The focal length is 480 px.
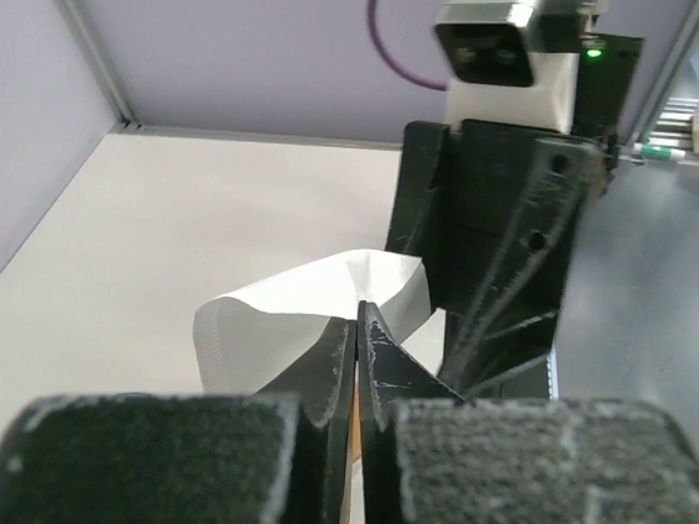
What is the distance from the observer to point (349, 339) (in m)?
0.111

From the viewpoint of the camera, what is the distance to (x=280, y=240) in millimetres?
779

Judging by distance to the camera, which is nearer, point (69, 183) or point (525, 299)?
point (525, 299)

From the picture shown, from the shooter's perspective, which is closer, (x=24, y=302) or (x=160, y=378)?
(x=160, y=378)

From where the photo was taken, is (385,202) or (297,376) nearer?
(297,376)

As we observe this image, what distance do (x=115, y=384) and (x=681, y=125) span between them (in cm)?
104.6

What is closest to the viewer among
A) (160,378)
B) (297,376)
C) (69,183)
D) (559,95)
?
(297,376)

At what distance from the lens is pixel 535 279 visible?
214 mm

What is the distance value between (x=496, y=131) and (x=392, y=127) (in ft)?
2.510

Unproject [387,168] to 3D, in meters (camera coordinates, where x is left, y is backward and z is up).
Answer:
(-0.069, -0.866, 0.168)

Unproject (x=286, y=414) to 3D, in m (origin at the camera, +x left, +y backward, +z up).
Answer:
(0.005, -0.040, -0.013)

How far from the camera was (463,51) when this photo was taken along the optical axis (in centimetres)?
20.3

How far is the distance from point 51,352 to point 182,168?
38.6cm

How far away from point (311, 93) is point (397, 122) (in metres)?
0.176

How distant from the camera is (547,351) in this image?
0.221m

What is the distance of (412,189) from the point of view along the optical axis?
0.225m

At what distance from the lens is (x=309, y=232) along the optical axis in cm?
78.6

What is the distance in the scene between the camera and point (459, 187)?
0.756 feet

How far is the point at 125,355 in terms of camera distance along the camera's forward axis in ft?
2.206

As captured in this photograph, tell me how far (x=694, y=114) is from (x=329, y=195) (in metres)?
0.696

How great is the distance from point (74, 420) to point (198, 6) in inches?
37.30

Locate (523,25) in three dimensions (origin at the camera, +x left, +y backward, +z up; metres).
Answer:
(-0.065, -0.176, 0.088)

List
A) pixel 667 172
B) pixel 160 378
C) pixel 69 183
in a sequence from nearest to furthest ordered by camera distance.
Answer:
pixel 160 378, pixel 667 172, pixel 69 183
